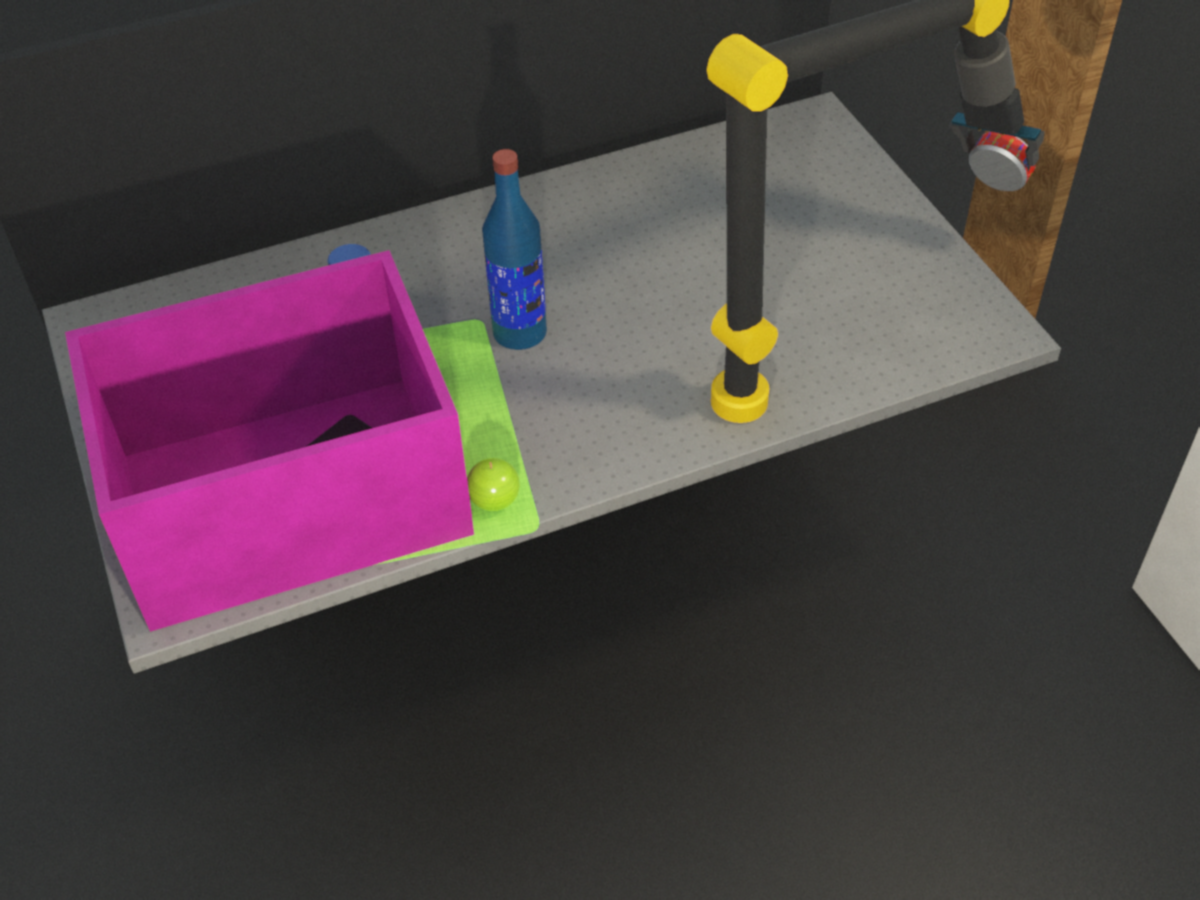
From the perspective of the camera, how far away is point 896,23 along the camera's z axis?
169.3 centimetres

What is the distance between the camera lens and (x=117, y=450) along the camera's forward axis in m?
1.847

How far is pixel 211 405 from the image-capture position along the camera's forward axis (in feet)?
6.308

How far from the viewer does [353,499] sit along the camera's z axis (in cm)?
171.4

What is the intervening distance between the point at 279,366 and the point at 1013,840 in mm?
1273

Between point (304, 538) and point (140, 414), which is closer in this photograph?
point (304, 538)

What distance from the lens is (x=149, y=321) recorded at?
1792mm

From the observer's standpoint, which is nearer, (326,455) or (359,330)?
(326,455)

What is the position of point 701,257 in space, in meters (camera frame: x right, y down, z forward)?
(0.148, -0.281, 2.175)

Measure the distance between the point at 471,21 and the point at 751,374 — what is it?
68.0 centimetres

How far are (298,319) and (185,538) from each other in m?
0.347

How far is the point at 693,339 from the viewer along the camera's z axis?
2.062 meters

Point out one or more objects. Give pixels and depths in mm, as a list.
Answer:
- bottle (513, 261): 1935 mm

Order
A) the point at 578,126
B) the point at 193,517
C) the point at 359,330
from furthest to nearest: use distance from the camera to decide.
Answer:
the point at 578,126 → the point at 359,330 → the point at 193,517

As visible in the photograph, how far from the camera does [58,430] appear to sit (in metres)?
2.803

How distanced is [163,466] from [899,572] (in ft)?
4.125

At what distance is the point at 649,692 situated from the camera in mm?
2396

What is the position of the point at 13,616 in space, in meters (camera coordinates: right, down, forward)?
(-0.994, 0.282, 2.522)
